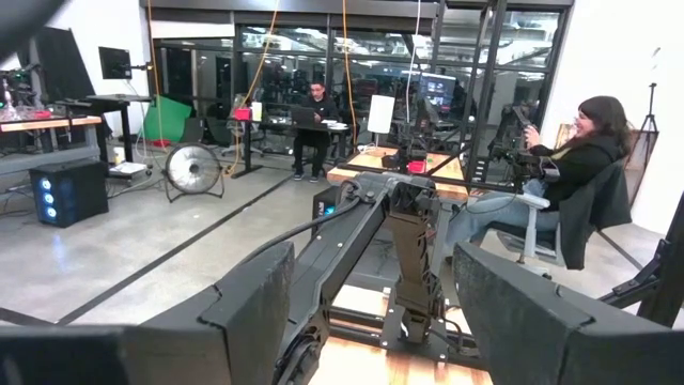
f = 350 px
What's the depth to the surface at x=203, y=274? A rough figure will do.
94 in
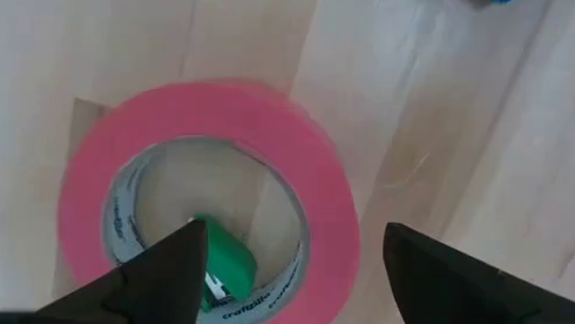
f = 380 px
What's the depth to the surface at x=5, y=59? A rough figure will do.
6 in
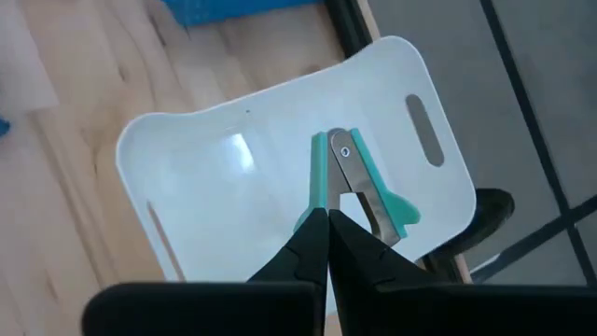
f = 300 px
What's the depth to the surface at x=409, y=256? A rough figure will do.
7 in
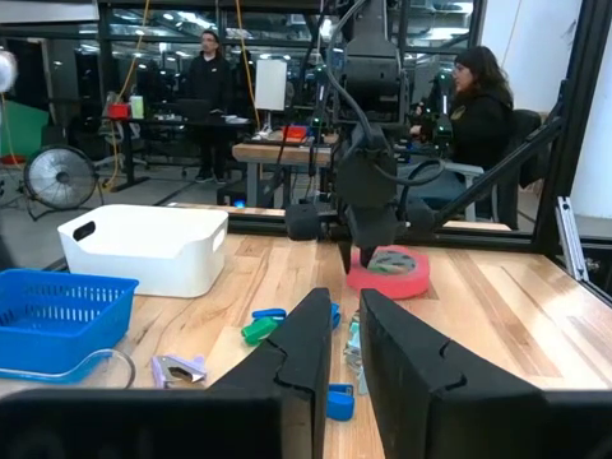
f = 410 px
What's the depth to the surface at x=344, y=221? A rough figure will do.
20 in
